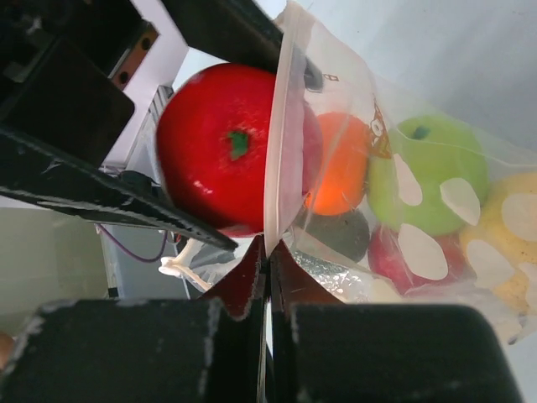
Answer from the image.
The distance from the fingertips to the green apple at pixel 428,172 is 21.2 cm.
